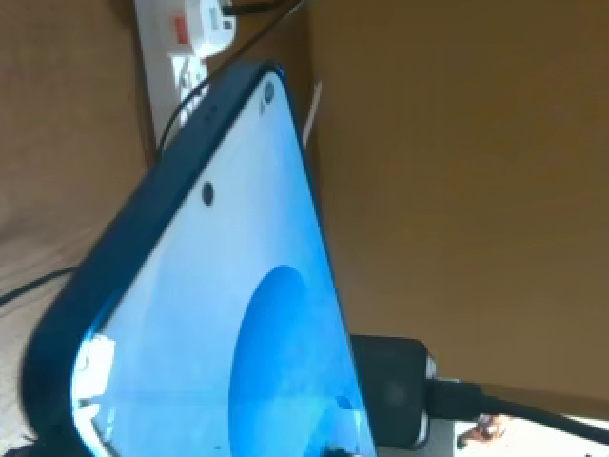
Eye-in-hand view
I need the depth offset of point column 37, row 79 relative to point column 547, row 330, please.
about -45.3 cm
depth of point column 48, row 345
about 6.6 cm
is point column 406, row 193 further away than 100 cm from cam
no
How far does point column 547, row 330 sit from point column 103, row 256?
about 84.7 cm
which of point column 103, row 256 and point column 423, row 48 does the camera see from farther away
point column 423, row 48
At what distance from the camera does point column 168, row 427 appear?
about 8.0 cm
